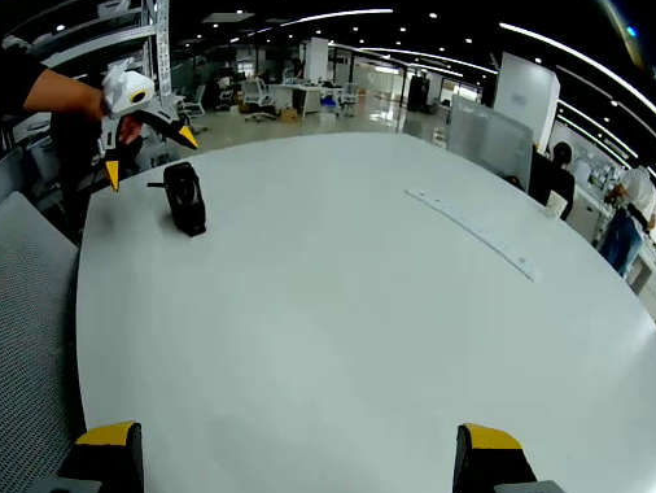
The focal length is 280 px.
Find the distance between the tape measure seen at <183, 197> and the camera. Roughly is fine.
0.34 m from the camera.
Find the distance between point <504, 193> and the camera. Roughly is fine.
0.62 m from the camera.
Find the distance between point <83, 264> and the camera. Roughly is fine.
0.27 m from the camera.
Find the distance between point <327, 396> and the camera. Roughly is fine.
0.18 m from the camera.
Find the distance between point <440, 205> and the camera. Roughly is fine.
0.47 m from the camera.
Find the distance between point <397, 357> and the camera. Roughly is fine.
0.22 m from the camera.
